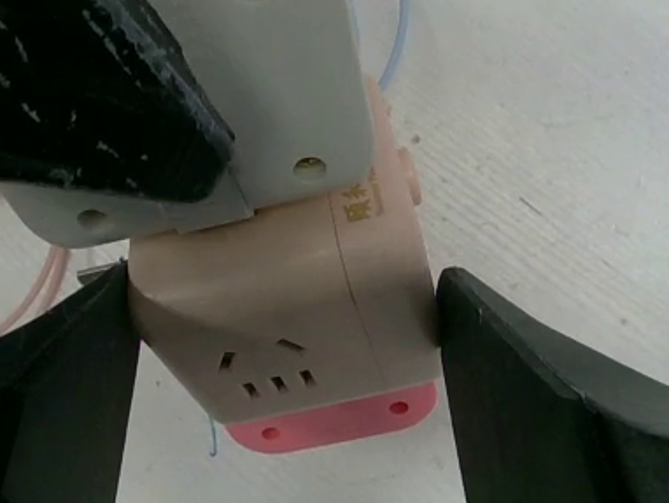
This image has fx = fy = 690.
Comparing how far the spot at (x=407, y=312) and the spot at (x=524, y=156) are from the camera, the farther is the spot at (x=524, y=156).
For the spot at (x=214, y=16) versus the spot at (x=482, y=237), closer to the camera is the spot at (x=214, y=16).
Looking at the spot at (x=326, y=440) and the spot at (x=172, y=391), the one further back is the spot at (x=172, y=391).
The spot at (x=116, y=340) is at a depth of 12.4 centimetres.
